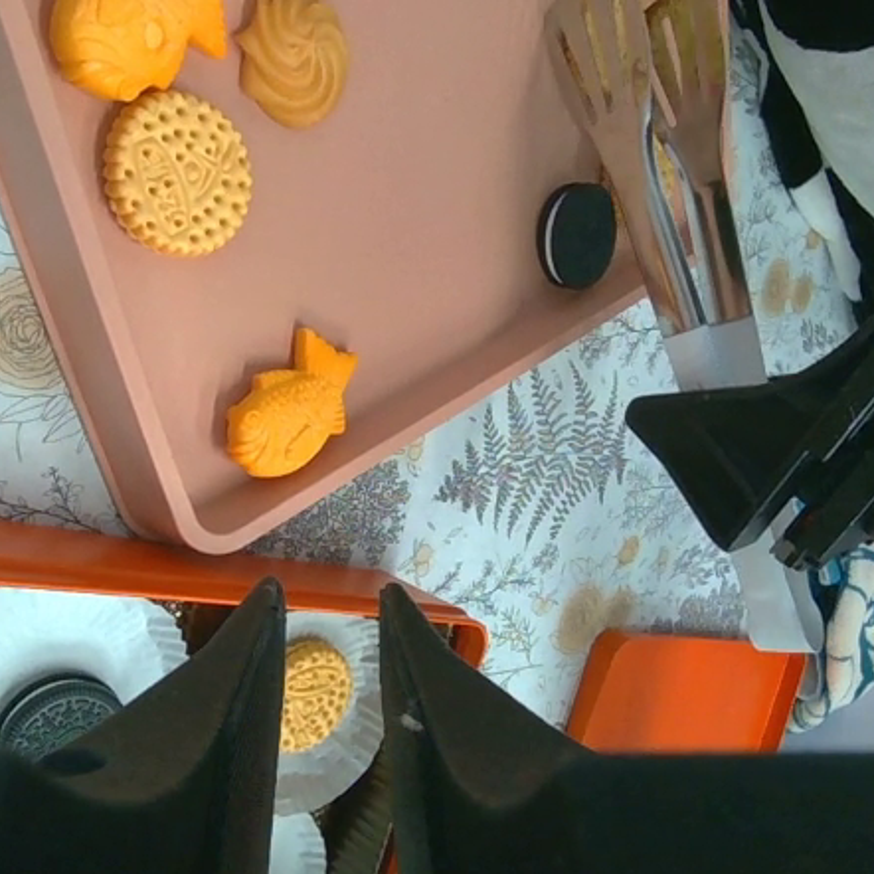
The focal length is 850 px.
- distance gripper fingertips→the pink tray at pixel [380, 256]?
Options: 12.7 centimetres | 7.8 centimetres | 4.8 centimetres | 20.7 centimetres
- 20.7 centimetres
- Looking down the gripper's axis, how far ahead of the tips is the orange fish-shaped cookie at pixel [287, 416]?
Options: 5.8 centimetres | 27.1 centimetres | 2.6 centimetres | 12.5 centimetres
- 12.5 centimetres
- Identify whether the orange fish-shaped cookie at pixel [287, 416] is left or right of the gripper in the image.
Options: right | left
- left
